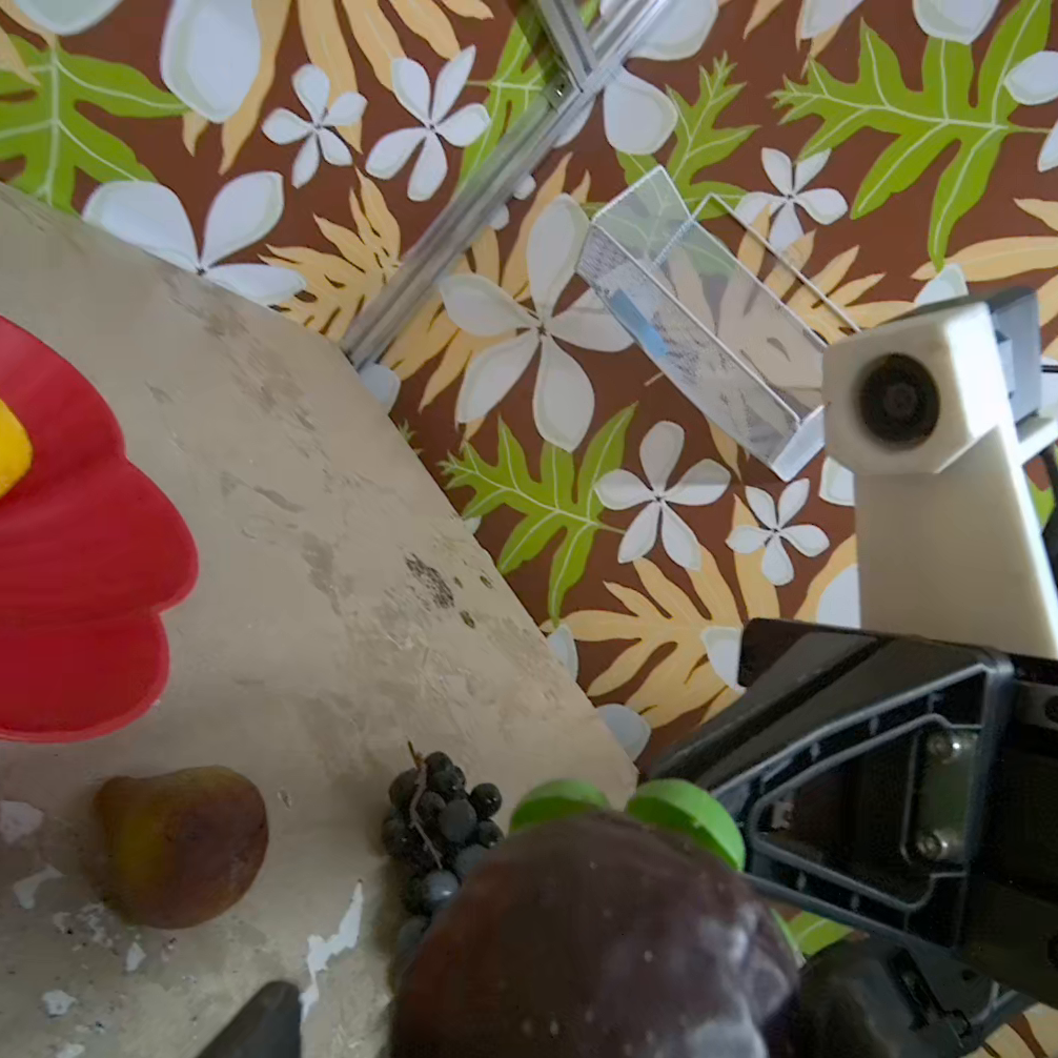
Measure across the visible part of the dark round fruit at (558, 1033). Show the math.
Actual size ≈ 5.1 cm
Opposite edges: (390, 1031), (793, 1038)
Size in pixels = √((793 − 390)² + (1038 − 1031)²) = 403 px
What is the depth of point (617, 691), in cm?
80.4
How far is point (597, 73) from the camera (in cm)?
76.7
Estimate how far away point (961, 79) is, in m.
0.651
